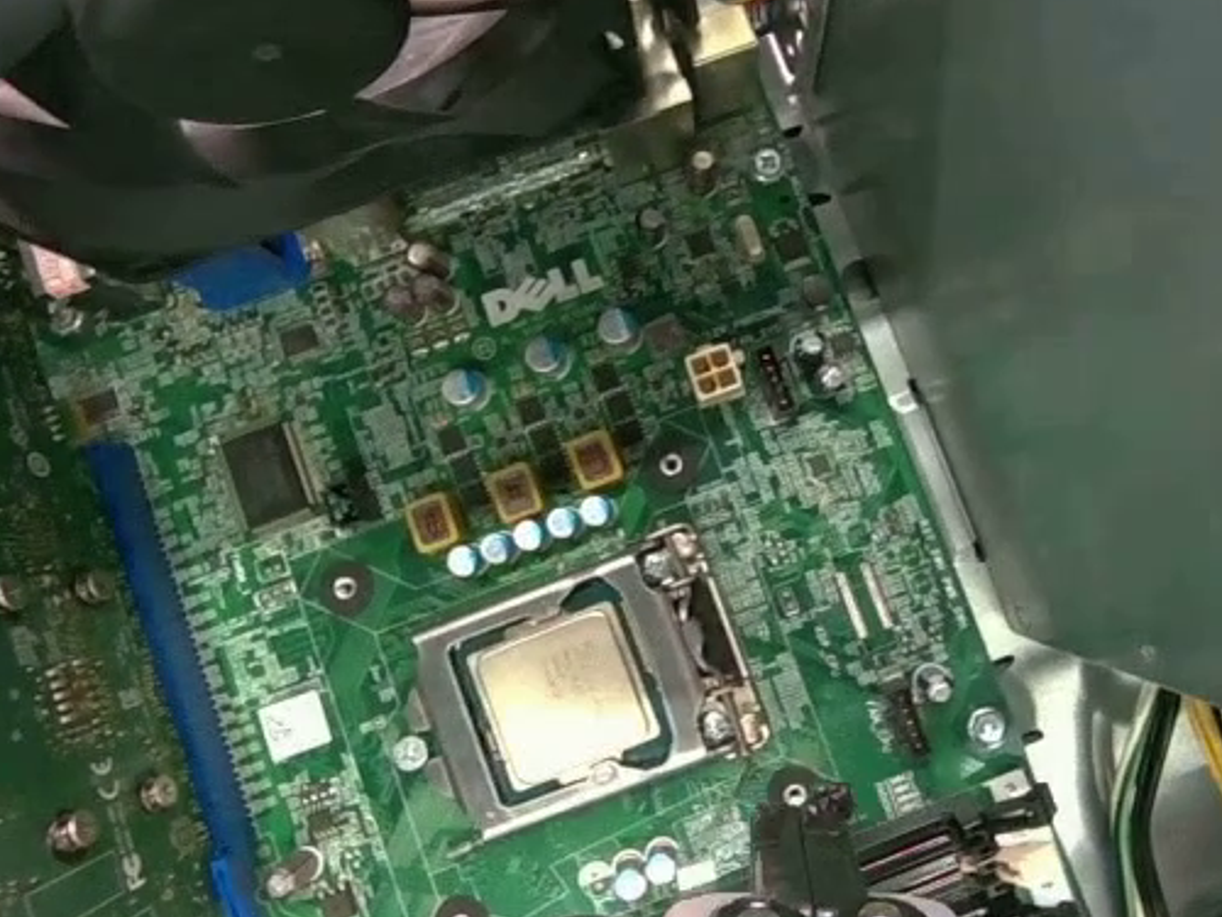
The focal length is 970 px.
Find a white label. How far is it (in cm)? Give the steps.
Location: (536, 294)
Endpoints: (485, 312), (593, 273)
Size in the image = sqrt((593 - 485)**2 + (312 - 273)**2) = 115 px
Actual size ~ 2.5 cm
Depth = focal length * actual size / size in the image = 970 * 2.5 / 115 = 21.1 cm
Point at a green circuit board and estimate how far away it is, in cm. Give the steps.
Location: (309, 392)
Endpoints: (209, 669), (897, 432)
Size in the image = sqrt((897 - 209)**2 + (669 - 432)**2) = 728 px
Actual size ~ 15.7 cm
Depth = focal length * actual size / size in the image = 970 * 15.7 / 728 = 20.9 cm
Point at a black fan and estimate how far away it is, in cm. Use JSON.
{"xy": [206, 64], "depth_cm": 11.7}
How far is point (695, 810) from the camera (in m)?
0.204
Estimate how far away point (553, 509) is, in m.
0.205
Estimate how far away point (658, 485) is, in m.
0.211
